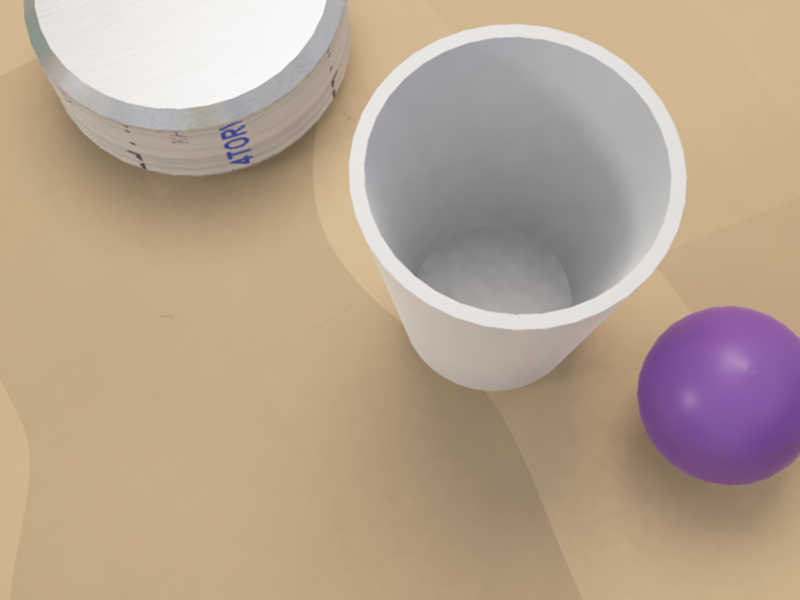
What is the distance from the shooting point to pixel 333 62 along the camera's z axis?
0.322m

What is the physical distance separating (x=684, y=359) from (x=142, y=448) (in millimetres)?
137

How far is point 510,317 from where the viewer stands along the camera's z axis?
23.3cm

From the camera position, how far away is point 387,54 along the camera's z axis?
346 mm

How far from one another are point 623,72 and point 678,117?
0.093 metres

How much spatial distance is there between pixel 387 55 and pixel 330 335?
0.086 m

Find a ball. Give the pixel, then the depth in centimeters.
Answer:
(724,395), 26.9 centimeters

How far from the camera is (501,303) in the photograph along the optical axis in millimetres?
316

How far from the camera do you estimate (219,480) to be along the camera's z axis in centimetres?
30.5

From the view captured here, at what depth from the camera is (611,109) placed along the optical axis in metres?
0.261

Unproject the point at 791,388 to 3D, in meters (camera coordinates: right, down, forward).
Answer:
(0.088, 0.020, 0.270)

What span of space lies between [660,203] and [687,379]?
47 millimetres

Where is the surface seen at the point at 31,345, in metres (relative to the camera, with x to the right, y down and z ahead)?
(-0.097, 0.012, 0.318)

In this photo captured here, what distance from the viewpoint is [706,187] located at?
0.332 metres

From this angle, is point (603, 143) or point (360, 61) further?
point (360, 61)

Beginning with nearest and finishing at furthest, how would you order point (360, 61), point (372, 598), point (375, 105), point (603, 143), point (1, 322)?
point (375, 105) → point (603, 143) → point (372, 598) → point (1, 322) → point (360, 61)

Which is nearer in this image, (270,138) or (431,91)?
(431,91)

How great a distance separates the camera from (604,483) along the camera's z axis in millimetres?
304
